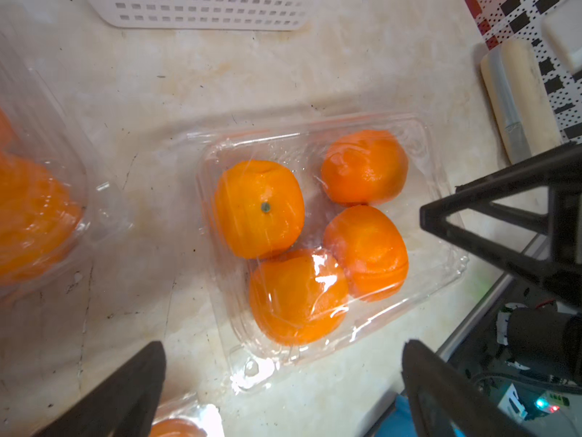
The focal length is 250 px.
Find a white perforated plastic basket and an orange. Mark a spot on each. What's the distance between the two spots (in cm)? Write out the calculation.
White perforated plastic basket: pixel (161, 14), depth ~ 22.5 cm
Orange: pixel (362, 239), depth ~ 18.9 cm
Offset in the image plane ~ 25.7 cm
Depth offset = 22.5 - 18.9 = 3.6 cm
Straight-line distance = sqrt(offset in the image plane**2 + depth offset**2) = sqrt(25.7**2 + 3.6**2) = 26.0 cm
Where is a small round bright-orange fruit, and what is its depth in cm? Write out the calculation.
Pixel: (365, 164)
Edge pixels: (321, 170), (408, 165)
Apparent span = sqrt((408 - 321)**2 + (170 - 165)**2) = 87 px
True span ~ 7.6 cm
Depth = focal length * true span / apparent span = 250 * 7.6 / 87 = 21.8 cm
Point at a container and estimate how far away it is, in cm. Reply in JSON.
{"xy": [294, 146], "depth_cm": 25.4}
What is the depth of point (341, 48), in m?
0.295
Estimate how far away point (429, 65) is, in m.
0.345
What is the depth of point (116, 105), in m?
0.205
